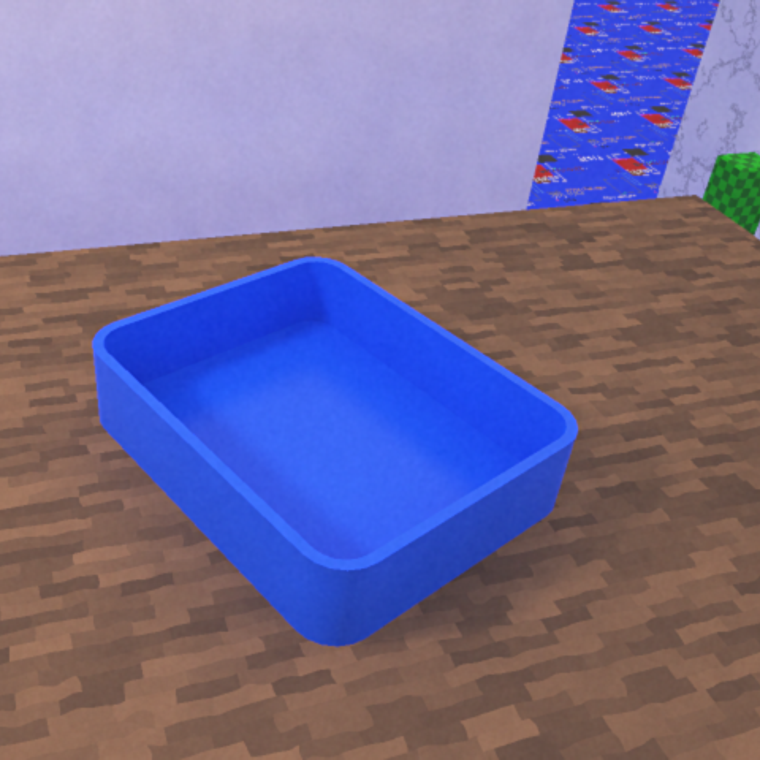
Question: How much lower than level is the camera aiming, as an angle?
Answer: About 36°

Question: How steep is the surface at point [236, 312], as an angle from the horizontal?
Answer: About 90°

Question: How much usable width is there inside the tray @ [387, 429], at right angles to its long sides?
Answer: About 7.5 inches

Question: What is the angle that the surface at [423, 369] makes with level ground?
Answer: About 90°

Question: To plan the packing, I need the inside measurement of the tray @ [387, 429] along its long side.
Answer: About 9.4 inches

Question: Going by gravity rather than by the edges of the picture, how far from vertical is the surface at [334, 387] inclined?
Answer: About 90°

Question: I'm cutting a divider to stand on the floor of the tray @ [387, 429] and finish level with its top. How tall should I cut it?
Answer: About 2.1 inches

